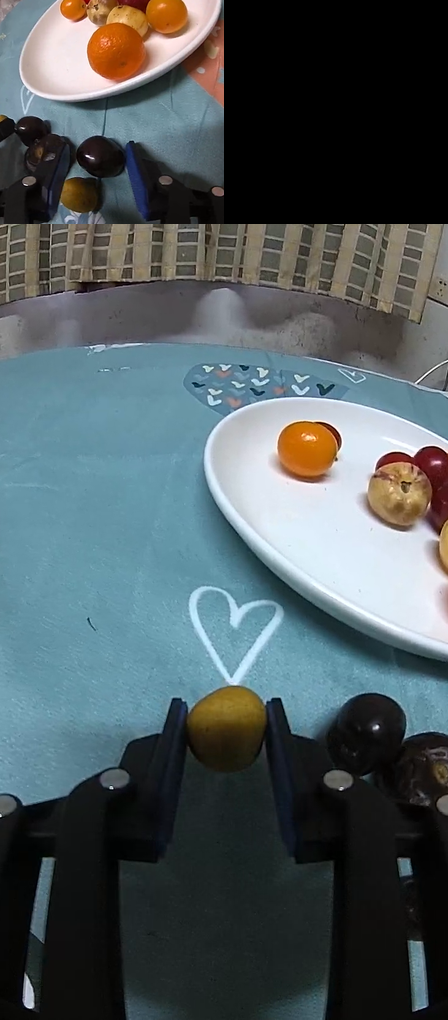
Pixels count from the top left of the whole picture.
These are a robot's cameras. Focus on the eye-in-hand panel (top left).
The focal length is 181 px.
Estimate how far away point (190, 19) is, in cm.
14.5
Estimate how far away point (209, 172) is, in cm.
8.9
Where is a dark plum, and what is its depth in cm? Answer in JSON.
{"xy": [100, 156], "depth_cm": 11.1}
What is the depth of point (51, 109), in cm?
18.8
